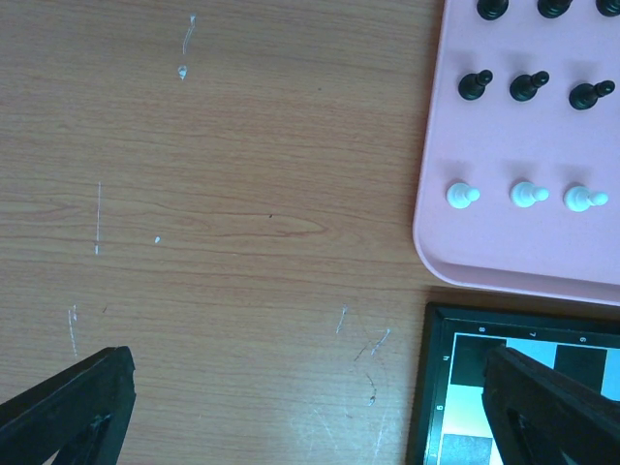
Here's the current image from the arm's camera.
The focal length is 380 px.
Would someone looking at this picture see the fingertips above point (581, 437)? yes
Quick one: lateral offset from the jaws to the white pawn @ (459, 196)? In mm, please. 92 to the right
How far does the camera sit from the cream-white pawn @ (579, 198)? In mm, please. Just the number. 232
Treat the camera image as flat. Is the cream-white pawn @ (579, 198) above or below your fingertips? above
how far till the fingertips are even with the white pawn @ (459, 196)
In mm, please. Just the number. 149
